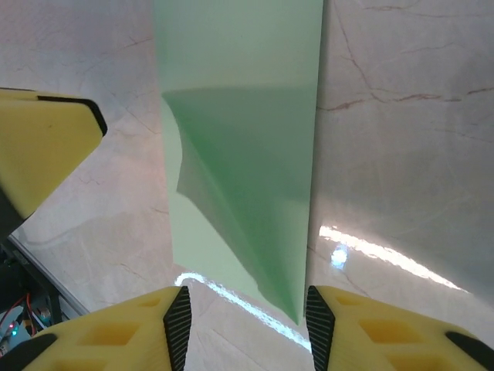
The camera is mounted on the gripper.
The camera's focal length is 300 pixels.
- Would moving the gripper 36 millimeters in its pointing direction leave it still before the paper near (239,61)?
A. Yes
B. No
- A
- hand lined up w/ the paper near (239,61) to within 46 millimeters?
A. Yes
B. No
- B
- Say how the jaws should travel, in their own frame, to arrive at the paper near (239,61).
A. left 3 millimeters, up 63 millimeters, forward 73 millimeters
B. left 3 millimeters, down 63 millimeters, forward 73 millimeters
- A
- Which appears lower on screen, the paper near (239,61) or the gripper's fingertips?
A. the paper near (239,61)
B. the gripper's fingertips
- B
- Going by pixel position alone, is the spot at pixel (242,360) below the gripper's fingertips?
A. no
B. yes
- B
